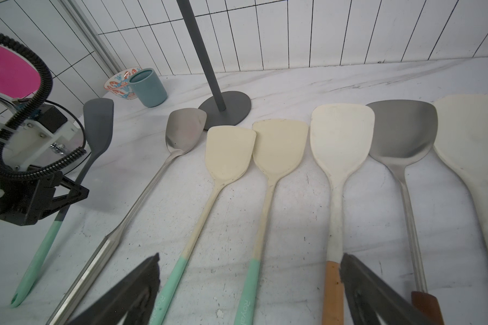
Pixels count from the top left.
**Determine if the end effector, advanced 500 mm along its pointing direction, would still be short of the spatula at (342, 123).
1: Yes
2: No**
2

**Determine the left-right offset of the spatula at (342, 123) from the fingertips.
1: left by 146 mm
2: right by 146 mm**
2

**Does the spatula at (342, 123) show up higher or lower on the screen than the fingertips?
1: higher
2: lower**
1

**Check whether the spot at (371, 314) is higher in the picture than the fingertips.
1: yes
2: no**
2

